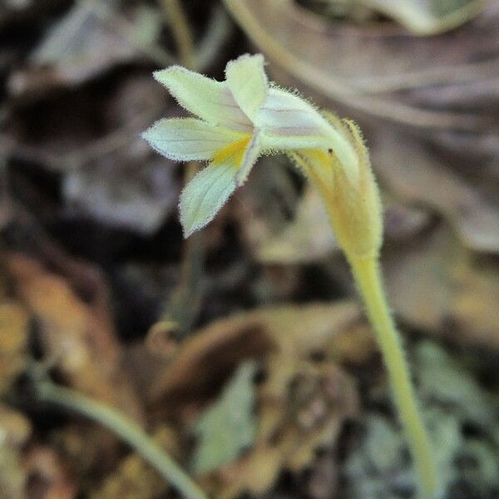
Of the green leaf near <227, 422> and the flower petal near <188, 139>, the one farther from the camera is the green leaf.
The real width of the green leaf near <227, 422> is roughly 6 mm.
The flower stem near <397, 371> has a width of 2 mm.
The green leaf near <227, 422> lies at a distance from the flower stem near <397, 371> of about 29 mm.
